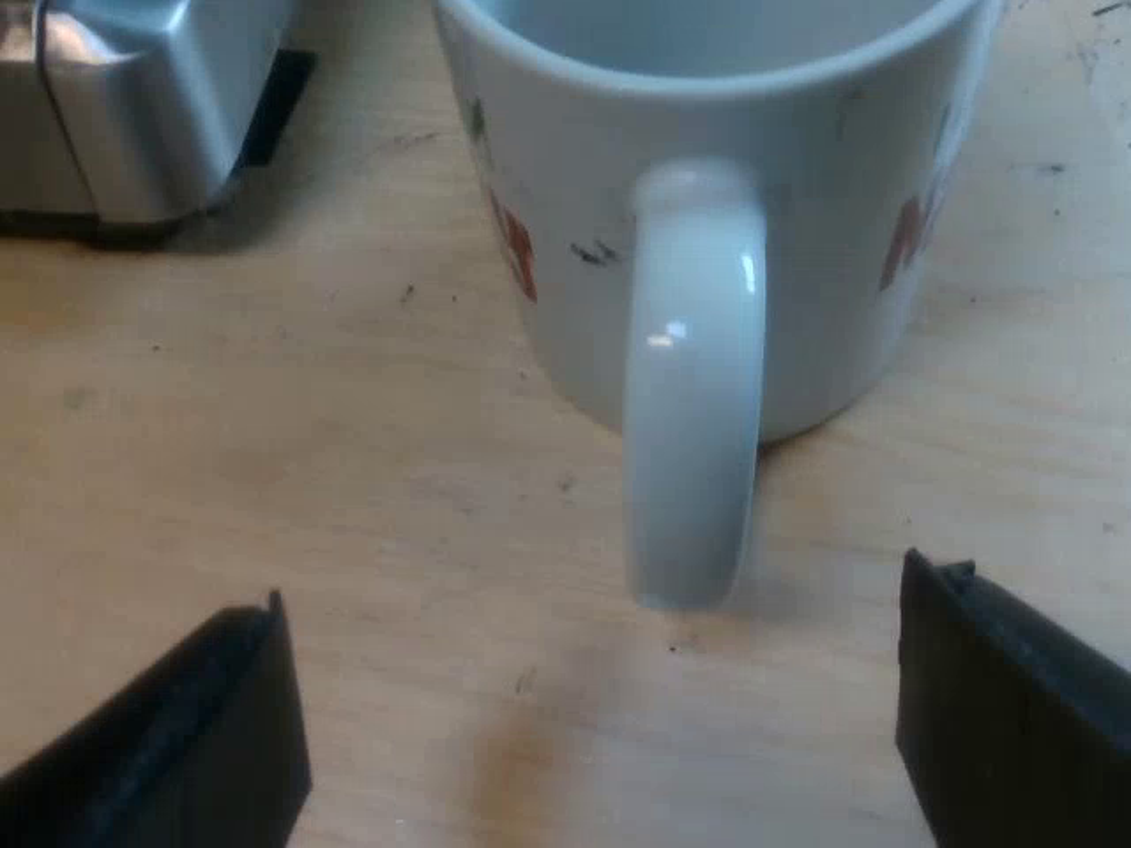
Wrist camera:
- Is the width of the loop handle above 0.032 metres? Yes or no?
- no
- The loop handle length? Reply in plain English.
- Roughly 0.060 metres.
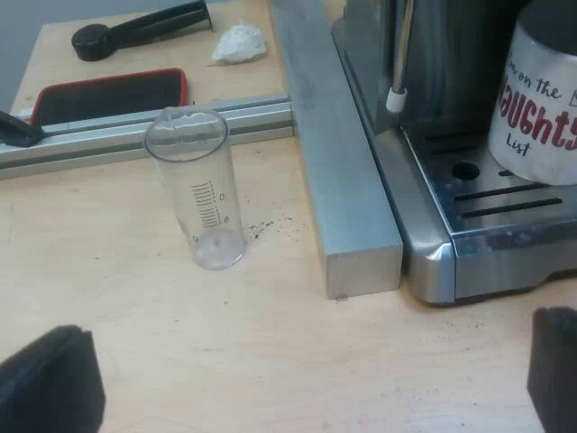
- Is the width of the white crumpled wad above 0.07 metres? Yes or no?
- no
